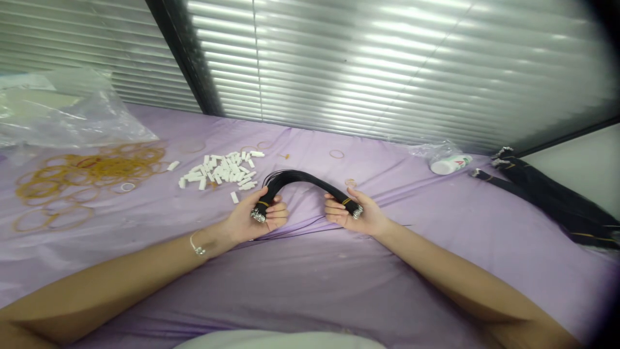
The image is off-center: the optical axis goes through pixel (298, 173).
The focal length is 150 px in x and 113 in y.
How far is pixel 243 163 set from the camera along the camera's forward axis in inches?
14.76

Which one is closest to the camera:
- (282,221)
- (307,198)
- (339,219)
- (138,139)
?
(282,221)

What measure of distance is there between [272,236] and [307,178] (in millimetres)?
160

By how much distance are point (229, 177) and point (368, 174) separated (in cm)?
34.9

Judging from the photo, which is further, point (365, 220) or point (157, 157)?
point (157, 157)

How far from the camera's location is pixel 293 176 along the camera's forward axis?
31.8 cm

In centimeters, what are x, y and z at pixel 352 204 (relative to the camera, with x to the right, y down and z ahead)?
(10.1, 7.6, 28.4)

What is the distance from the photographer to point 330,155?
43.7cm

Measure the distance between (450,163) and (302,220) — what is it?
462 millimetres

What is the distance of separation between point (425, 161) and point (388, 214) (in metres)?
0.29

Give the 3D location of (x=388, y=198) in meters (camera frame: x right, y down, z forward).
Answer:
(0.220, 0.079, 0.371)

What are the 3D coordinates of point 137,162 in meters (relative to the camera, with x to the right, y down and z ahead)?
(-0.359, -0.036, 0.341)

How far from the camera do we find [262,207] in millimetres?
260

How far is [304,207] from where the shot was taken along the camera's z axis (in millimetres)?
316

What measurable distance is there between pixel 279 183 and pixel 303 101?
1.278 feet

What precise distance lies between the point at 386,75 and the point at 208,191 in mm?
549

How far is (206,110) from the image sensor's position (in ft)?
1.56

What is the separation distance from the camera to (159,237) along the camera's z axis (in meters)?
0.26

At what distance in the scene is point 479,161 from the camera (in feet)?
1.68

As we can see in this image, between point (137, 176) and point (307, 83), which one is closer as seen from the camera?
point (137, 176)

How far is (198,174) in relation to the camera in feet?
1.09

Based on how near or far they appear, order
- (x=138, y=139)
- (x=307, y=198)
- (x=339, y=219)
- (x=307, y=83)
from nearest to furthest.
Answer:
(x=339, y=219)
(x=307, y=198)
(x=138, y=139)
(x=307, y=83)

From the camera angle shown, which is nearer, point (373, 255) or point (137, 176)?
point (373, 255)
